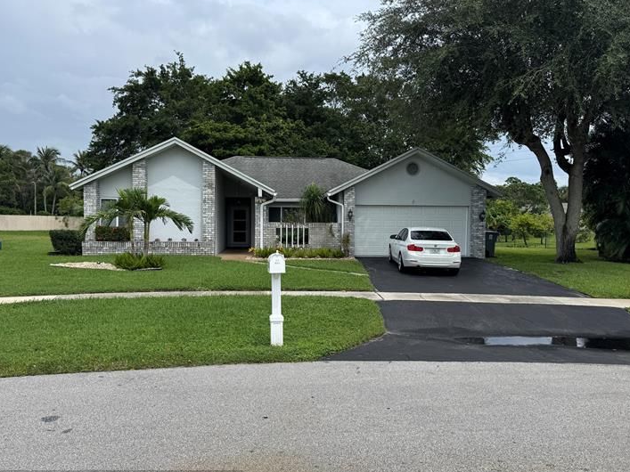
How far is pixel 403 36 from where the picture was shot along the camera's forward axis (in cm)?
1859

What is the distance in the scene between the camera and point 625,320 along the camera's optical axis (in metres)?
9.98

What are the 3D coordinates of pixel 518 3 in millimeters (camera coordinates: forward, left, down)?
(16538, -6750, -7742)

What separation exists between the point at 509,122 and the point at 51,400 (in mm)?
19545

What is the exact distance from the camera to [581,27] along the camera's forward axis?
49.9ft

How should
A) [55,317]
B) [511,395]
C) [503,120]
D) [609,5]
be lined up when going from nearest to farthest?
[511,395]
[55,317]
[609,5]
[503,120]

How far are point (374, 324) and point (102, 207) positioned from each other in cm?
1661

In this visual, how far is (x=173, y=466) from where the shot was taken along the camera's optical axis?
370cm

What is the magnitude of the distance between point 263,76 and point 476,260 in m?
31.0

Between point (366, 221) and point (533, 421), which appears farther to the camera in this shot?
point (366, 221)

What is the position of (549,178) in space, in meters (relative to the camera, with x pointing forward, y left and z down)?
(21.45, -10.12, -2.48)

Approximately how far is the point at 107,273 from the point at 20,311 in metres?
5.64

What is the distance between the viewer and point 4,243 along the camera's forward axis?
27686 millimetres

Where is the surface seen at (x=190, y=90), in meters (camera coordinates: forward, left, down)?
(49.00, 12.34, -14.42)

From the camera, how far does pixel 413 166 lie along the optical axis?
21481mm

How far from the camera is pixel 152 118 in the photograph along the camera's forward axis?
4562cm

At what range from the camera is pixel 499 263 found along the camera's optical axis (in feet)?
63.7

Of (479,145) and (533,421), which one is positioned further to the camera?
(479,145)

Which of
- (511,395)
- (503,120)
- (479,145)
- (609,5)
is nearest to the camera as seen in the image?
(511,395)

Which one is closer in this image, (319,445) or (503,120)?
(319,445)

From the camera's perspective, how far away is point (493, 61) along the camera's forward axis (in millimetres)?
17417

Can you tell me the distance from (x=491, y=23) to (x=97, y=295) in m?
15.0

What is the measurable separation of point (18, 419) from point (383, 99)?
21001 millimetres
